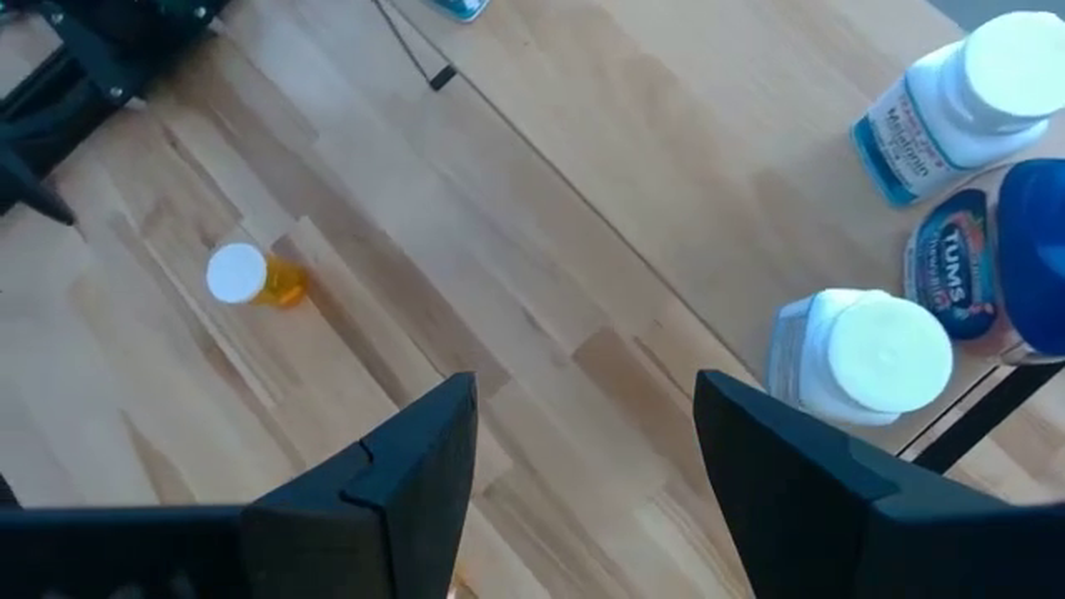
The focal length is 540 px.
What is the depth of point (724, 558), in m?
0.393
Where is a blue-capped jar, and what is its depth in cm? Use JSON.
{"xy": [985, 248], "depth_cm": 19.4}
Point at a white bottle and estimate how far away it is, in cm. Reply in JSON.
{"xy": [962, 113], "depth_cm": 19.4}
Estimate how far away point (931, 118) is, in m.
0.208
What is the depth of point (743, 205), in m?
0.274
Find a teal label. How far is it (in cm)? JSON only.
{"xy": [952, 258], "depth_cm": 21.4}
